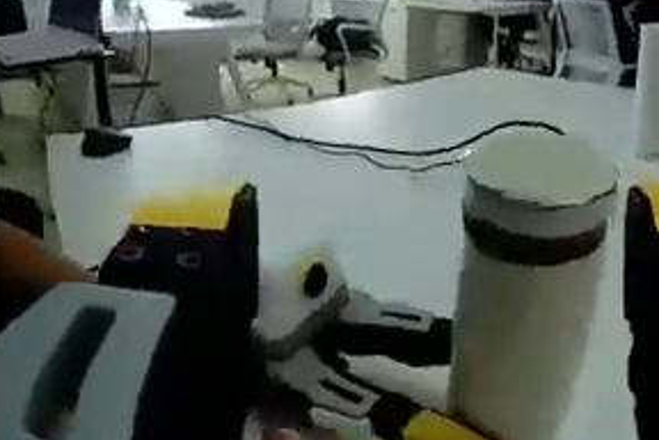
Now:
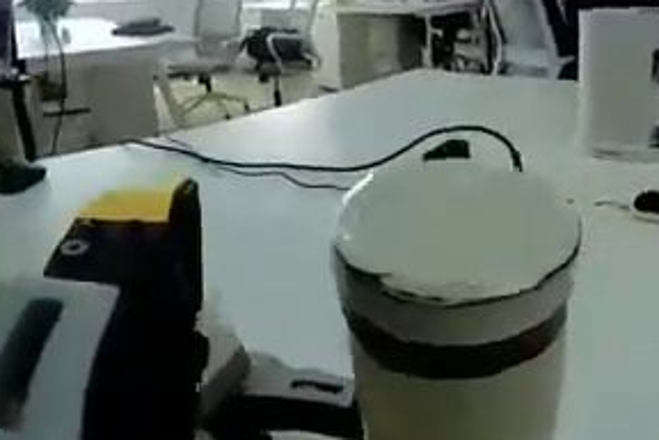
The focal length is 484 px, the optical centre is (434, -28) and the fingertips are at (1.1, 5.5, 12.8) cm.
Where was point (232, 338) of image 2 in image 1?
[337, 274]
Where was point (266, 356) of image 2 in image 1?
[360, 292]
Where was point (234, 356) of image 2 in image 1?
[337, 291]
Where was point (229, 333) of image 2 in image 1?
[336, 271]
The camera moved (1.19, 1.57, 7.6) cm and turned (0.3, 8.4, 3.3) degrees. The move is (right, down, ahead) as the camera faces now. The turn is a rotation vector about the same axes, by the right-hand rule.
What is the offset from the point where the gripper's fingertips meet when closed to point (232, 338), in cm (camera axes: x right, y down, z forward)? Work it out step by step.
Match in image 1: (337, 274)
Lens distortion: too large to triangulate
Depth by eye ≈ 16.5 cm
Right of the camera ≈ -9.6 cm
Down from the camera ≈ 17.3 cm
From the fingertips = (right, down, depth) - fingertips = (-9.6, 17.3, 16.5) - (1.1, 5.5, 12.8) = (-10.7, 11.8, 3.7) cm
Would the fingertips close on that exact spot? no
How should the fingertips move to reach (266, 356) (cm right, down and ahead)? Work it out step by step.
Match in image 1: (360, 292)
Lens distortion: too large to triangulate
Depth by eye ≈ 18.3 cm
Right of the camera ≈ -8.8 cm
Down from the camera ≈ 20.2 cm
From the fingertips = (right, down, depth) - fingertips = (-8.8, 20.2, 18.3) - (1.1, 5.5, 12.8) = (-9.9, 14.7, 5.5) cm
Would the fingertips close on that exact spot? no
